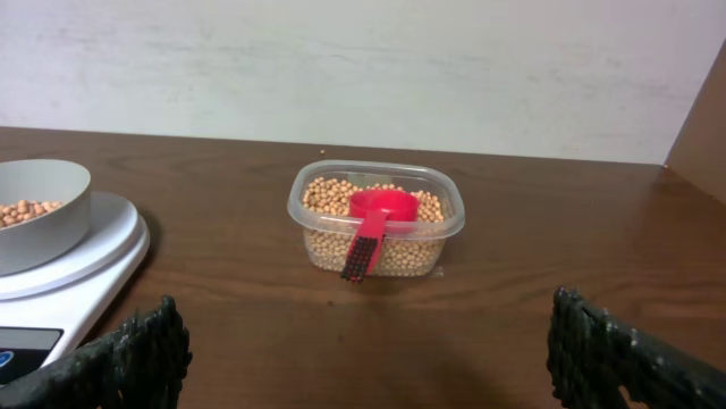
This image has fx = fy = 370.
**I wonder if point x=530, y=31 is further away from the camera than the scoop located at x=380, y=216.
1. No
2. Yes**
2. Yes

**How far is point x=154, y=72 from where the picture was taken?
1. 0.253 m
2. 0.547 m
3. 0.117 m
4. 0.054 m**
2. 0.547 m

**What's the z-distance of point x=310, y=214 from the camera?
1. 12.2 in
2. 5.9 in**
1. 12.2 in

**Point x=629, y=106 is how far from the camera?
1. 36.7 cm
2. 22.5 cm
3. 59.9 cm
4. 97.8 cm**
3. 59.9 cm

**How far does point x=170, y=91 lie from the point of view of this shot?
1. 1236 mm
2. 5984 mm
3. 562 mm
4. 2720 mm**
3. 562 mm

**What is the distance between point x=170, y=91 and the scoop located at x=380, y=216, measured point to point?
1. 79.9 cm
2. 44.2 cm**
2. 44.2 cm

